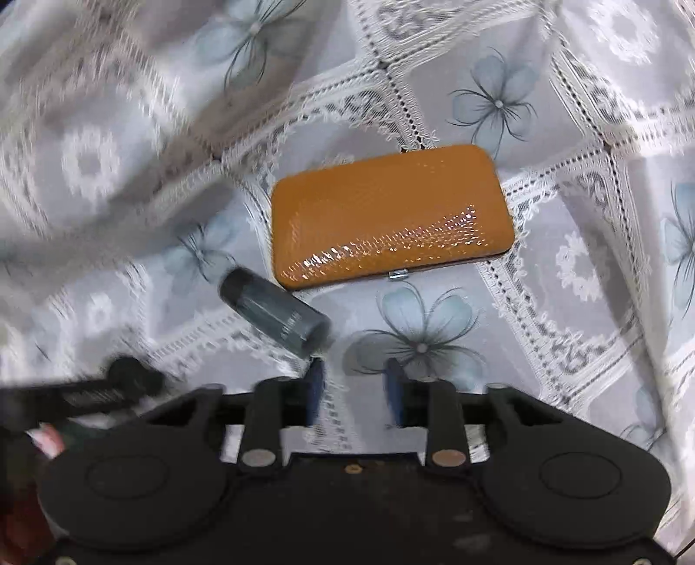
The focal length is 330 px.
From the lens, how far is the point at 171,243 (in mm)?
212

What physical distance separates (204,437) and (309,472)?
2.9cm

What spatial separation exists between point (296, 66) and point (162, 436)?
17.2cm

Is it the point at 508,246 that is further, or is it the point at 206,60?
the point at 508,246

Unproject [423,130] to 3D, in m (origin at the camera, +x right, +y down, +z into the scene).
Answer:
(0.042, -0.095, 0.177)

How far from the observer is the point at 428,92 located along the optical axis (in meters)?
0.154

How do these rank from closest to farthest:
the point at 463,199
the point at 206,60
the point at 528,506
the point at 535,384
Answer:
the point at 528,506 → the point at 206,60 → the point at 535,384 → the point at 463,199

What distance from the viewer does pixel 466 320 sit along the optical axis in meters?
0.172

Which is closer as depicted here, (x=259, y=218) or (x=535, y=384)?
(x=535, y=384)

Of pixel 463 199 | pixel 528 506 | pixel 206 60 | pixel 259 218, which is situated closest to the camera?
pixel 528 506

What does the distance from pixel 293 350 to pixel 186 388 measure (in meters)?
0.086

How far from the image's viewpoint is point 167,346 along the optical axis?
0.201 metres

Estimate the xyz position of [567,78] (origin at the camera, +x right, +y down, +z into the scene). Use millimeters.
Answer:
(117, -114, 121)

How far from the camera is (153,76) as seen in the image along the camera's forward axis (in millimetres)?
114

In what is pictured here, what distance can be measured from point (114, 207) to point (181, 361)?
11.0cm

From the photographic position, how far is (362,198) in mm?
187

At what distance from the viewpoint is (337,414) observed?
17.0 cm

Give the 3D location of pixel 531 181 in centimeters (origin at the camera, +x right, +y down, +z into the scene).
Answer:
(11.4, -6.8, 17.9)

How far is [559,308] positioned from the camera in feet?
0.532

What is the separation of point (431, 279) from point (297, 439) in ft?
0.388

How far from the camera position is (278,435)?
0.071 metres

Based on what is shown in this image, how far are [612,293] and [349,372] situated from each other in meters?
0.171

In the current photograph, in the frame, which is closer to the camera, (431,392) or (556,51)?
(431,392)
